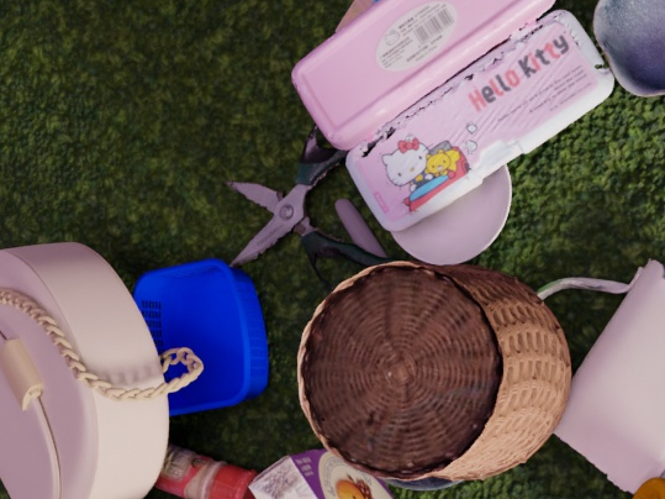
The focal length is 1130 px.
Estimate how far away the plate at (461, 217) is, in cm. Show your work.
Edges: (395, 242), (509, 173)
Actual span: about 10.1 cm
Apparent span = sqrt((509 - 395)^2 + (242 - 173)^2) = 133 px
Depth = focal length * actual span / apparent span = 1130 * 10.1 / 133 = 85.8 cm
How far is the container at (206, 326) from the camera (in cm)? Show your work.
Edges: (184, 263), (229, 406)
Actual span: about 12.0 cm
Apparent span = sqrt((229 - 184)^2 + (406 - 263)^2) = 150 px
Depth = focal length * actual span / apparent span = 1130 * 12.0 / 150 = 90.4 cm
